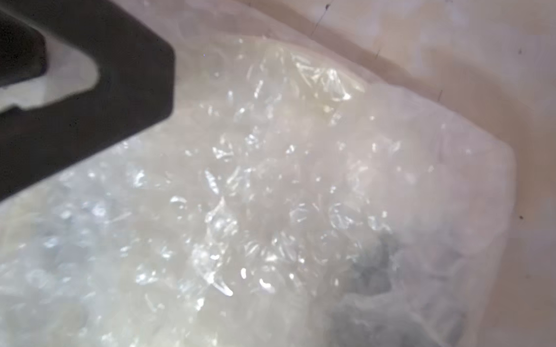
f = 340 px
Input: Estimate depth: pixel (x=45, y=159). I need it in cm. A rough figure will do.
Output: approximately 7 centimeters
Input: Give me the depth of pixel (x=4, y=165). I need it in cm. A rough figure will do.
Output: approximately 6 centimeters
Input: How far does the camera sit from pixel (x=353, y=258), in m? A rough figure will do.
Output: approximately 0.11 meters
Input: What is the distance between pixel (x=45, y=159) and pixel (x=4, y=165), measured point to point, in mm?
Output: approximately 6 millimeters
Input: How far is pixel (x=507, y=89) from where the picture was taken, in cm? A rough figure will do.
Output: approximately 13 centimeters
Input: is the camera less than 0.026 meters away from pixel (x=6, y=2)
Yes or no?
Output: no
